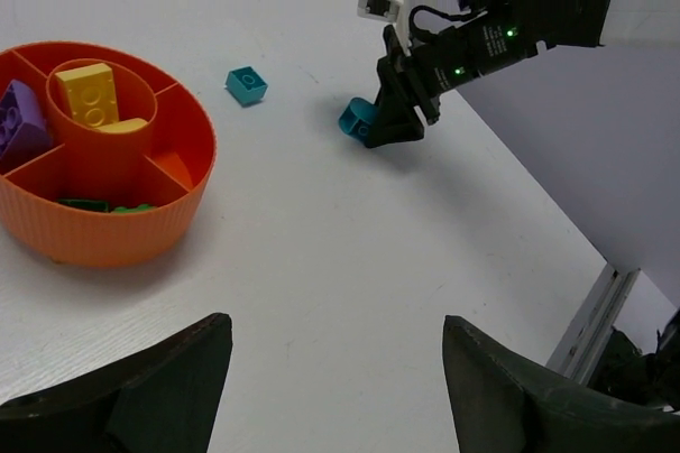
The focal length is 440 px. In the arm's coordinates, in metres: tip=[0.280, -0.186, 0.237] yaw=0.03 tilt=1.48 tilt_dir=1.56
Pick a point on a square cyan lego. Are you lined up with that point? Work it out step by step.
Square cyan lego: pixel (245, 84)
Spot straight below the gripper: (201, 449)
Offset right in the image ≈ -0.032 m (measured in the arm's xy plane; from this camera angle, the point appears right of the landing spot)
Offset up in the image ≈ 0.375 m
Image right, in the arm's axes = (cos(yaw), sin(yaw)) = (cos(0.03), sin(0.03)) = (1.000, 0.030)
Image up, in the arm's axes = (-sin(yaw), cos(yaw)) = (-0.030, 1.000)
Move = offset right * image right + offset up * image up = -0.032 * (1.000, 0.030) + 0.375 * (-0.030, 1.000) = (-0.043, 0.374) m
New position = tip + move = (0.280, -0.186) + (-0.043, 0.374) = (0.237, 0.188) m
Length of the move = sqrt((-0.043)^2 + 0.374^2) = 0.376 m
Lined up (within 0.02 m)? 0.376 >= 0.02, so no
